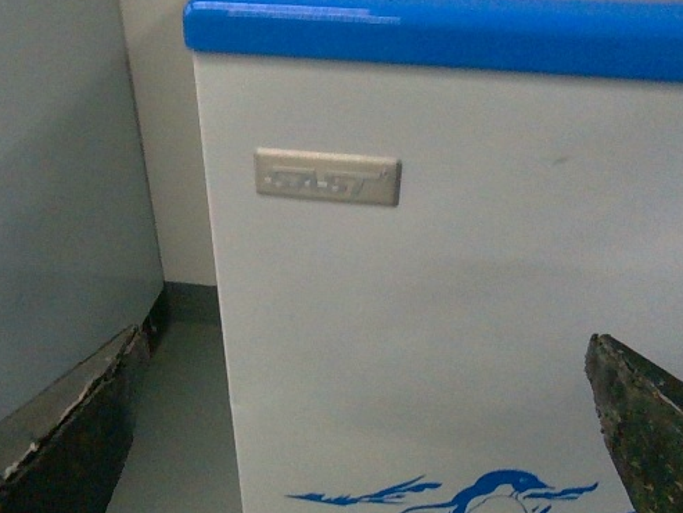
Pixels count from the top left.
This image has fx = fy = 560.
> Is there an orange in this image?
no
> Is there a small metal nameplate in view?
yes
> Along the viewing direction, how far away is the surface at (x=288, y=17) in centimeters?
23.6
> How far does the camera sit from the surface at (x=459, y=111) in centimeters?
24.9
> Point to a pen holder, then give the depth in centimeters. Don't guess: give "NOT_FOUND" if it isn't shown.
NOT_FOUND
